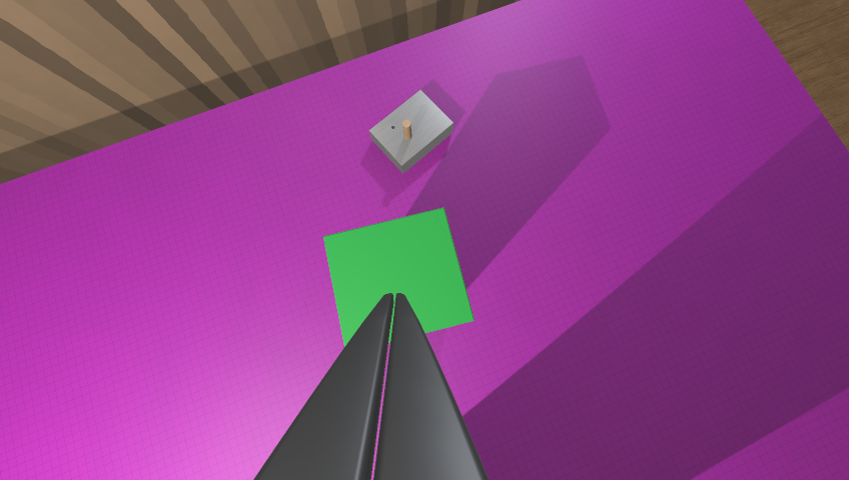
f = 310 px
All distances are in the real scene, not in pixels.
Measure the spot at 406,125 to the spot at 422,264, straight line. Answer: 24 cm
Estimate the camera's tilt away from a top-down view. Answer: 10 deg
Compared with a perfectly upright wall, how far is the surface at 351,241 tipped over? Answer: 90 deg
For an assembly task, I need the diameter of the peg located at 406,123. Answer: 1 cm
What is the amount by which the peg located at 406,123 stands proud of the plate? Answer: 3 cm
